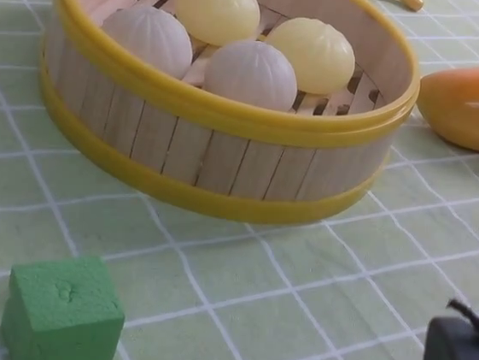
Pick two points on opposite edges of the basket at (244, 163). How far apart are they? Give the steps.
True span ≈ 19.1 cm
Opposite edges: (50, 20), (393, 135)
Apparent span = √((393 - 50)² + (135 - 20)²) = 362 px
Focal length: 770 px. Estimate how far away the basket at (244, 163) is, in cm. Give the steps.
Depth = focal length × true span / apparent span = 770 × 19.1 / 362 = 40.6 cm
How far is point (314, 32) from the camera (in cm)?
46.1
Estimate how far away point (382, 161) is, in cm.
44.5
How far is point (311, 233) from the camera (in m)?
0.41
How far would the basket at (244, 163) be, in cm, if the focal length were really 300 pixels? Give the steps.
Depth = focal length × true span / apparent span = 300 × 19.1 / 362 = 15.8 cm
